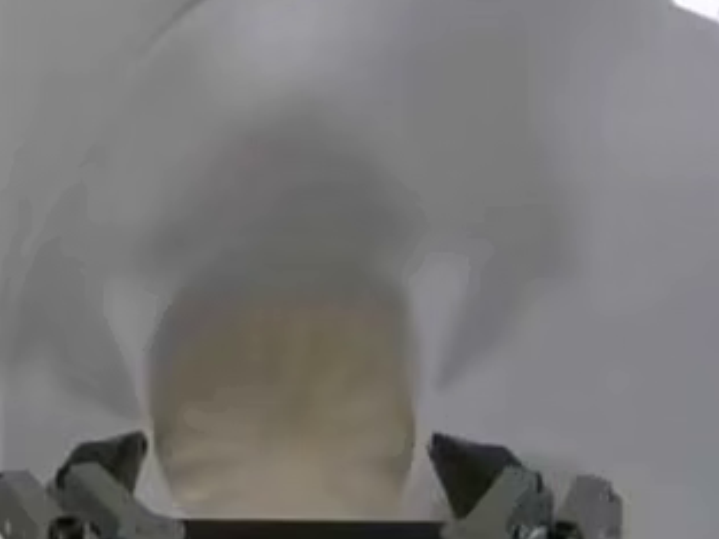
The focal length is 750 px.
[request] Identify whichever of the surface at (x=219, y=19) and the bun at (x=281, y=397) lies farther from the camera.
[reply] The bun at (x=281, y=397) lies farther out.
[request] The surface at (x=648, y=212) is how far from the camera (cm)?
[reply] About 26.6 centimetres.
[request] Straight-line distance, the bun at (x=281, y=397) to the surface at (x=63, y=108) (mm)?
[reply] They're about 122 millimetres apart.
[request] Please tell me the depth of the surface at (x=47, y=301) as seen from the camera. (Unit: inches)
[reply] Depth: 8.7 inches.
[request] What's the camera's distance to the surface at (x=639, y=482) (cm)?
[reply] That's 27.1 centimetres.
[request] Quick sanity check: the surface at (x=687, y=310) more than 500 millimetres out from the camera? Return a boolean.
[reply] false
